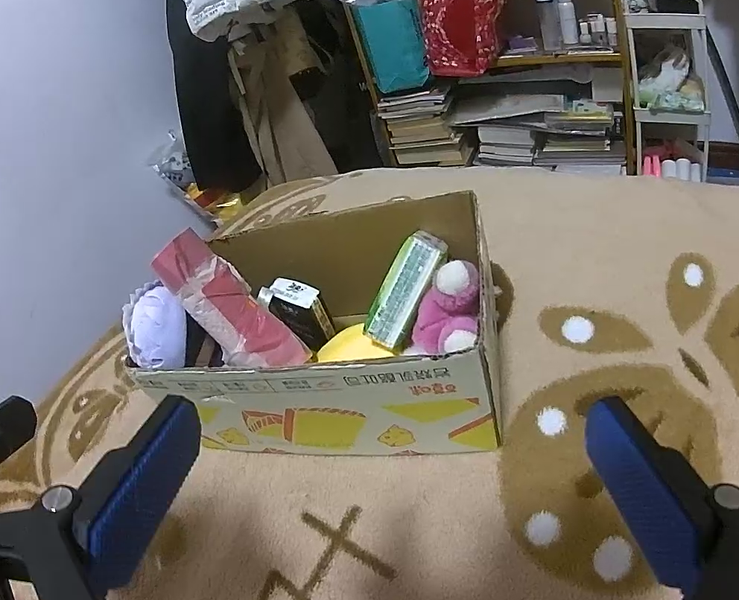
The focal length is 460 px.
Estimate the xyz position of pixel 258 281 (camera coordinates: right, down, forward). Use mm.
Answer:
(-101, -16, 408)

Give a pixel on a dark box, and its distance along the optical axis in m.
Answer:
(300,312), 0.355 m

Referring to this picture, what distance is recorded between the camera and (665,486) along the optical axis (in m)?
0.07

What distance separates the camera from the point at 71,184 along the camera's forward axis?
1.06m

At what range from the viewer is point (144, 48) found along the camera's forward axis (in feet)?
3.69

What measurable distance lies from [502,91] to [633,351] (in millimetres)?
1010

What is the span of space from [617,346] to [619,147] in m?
0.95

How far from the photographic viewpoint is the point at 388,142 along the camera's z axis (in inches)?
49.09

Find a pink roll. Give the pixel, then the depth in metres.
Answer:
(230, 305), 0.304 metres

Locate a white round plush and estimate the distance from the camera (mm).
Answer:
[158,328], 284 mm

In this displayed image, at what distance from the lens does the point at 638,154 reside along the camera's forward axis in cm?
95.0

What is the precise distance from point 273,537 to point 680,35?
1356 millimetres

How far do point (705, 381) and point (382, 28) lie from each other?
3.424 feet

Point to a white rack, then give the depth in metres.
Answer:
(664,85), 0.820 metres

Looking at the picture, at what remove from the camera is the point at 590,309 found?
1.125ft

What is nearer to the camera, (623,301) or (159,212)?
(623,301)

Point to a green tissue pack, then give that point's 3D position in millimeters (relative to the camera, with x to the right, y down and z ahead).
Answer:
[404, 291], at (23, -6, 299)

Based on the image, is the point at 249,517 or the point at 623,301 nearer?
the point at 249,517

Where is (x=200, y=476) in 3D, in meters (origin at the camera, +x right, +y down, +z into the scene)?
(-0.138, 0.145, 0.337)

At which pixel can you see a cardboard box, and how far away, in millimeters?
(349, 405), 265 millimeters

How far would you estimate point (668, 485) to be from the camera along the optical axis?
0.223 ft

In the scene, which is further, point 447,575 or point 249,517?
point 249,517

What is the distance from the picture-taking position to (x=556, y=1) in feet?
2.90
